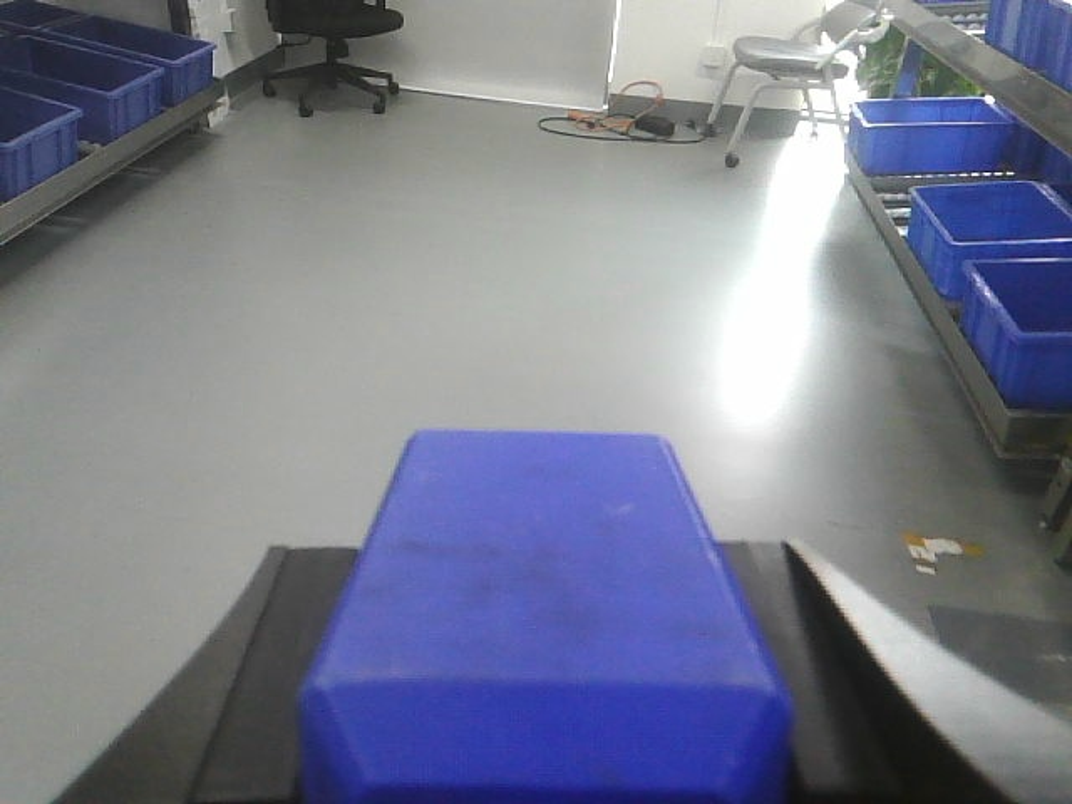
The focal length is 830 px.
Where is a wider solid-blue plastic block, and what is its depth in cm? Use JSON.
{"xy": [541, 637], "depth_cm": 7.6}
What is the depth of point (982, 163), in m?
2.822
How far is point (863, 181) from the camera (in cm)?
282.8
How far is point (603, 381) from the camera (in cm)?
200.9
